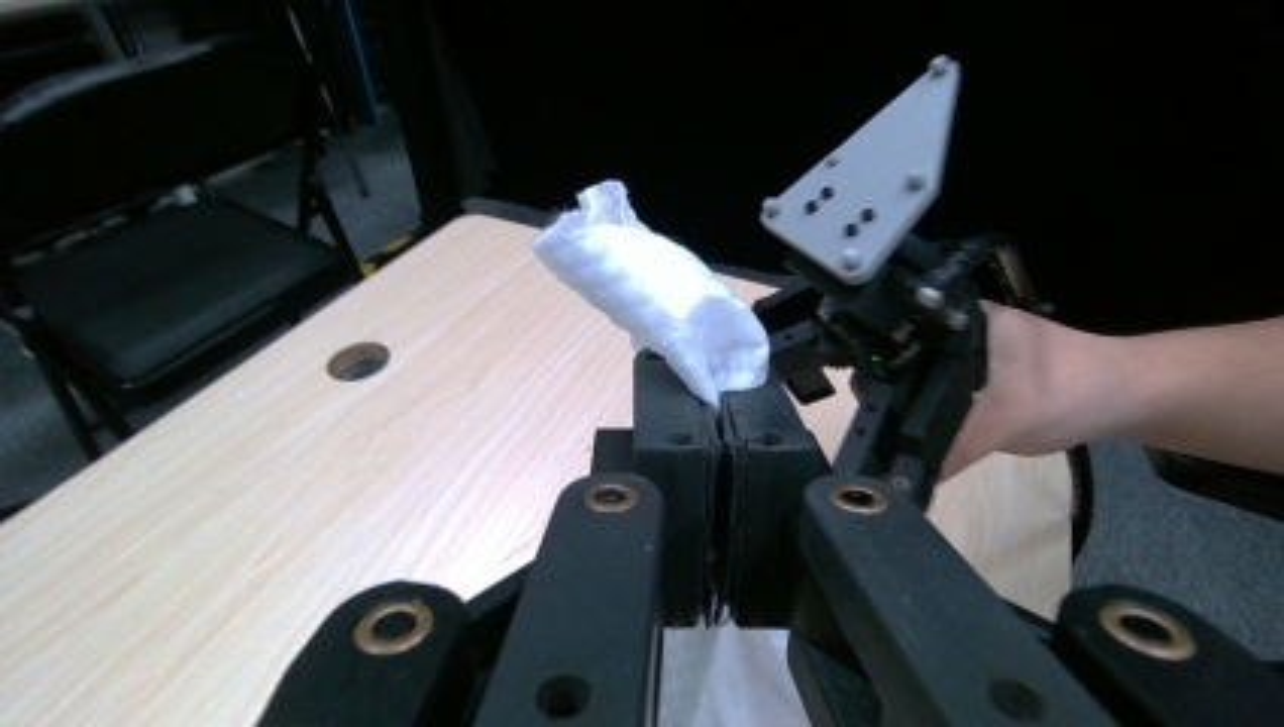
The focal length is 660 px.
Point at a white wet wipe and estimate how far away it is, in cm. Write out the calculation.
Location: (652, 304)
Opposite edges: (570, 212), (751, 386)
Apparent size = √((751 − 570)² + (386 − 212)²) = 251 px
Physical size ≈ 4.2 cm
Depth = focal length × physical size / apparent size = 660 × 4.2 / 251 = 11.0 cm
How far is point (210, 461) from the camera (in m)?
0.454
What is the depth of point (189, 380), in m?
0.942
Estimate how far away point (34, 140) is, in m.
0.753
